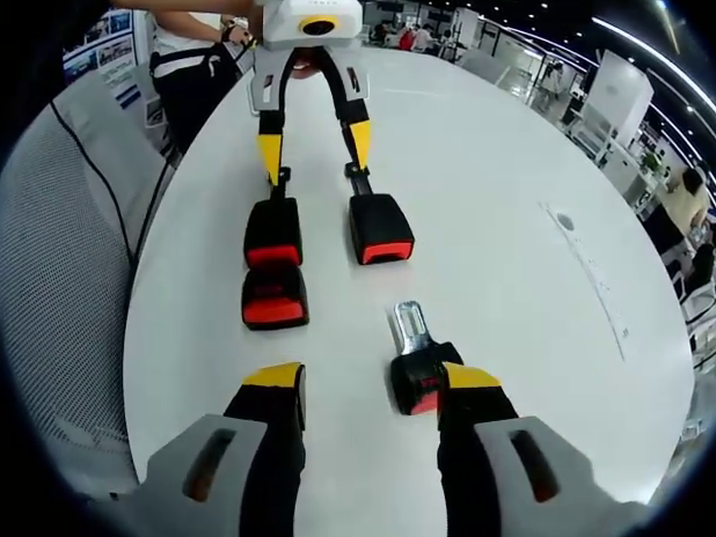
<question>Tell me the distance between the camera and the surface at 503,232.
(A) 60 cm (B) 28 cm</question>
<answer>(B)</answer>
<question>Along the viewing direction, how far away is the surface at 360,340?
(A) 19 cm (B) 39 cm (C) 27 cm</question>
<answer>(A)</answer>
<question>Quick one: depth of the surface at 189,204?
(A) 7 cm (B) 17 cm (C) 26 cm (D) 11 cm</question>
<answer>(C)</answer>
